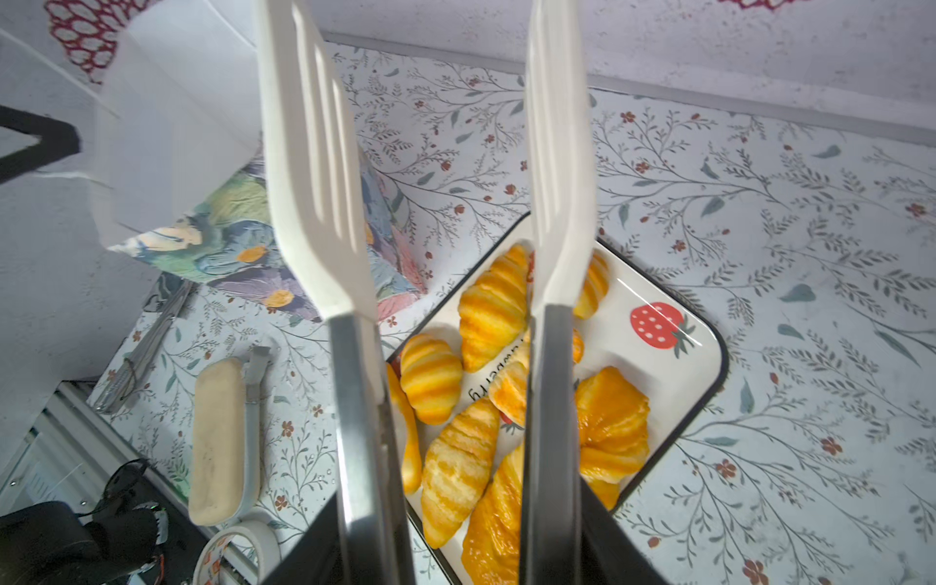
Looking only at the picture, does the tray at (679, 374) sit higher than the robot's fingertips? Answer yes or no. Yes.
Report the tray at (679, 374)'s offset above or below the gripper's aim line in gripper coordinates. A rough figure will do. The gripper's vertical error to the tray at (679, 374), expressed in its own frame, is 6 inches down.
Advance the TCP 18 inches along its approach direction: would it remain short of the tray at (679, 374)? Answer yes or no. No.
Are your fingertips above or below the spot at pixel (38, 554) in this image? The fingertips appear above the spot at pixel (38, 554) in the image.
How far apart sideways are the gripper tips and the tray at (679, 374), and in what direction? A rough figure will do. 9 inches to the right to line up with the tray at (679, 374).
